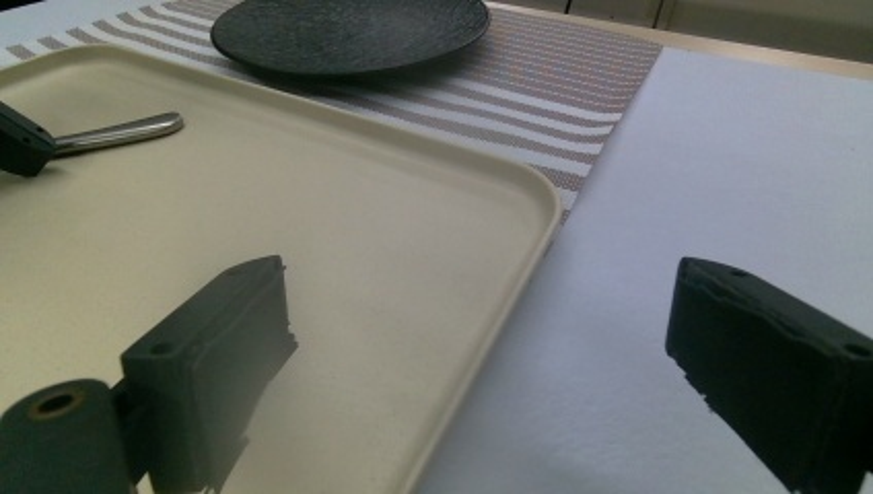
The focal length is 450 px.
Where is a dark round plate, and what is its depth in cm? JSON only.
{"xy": [287, 36], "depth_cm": 34.4}
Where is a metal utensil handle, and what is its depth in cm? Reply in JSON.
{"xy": [143, 128], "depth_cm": 24.9}
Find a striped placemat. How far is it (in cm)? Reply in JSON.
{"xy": [526, 97], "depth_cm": 28.4}
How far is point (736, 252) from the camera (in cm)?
19.3
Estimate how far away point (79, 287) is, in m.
0.176
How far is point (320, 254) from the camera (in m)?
0.188
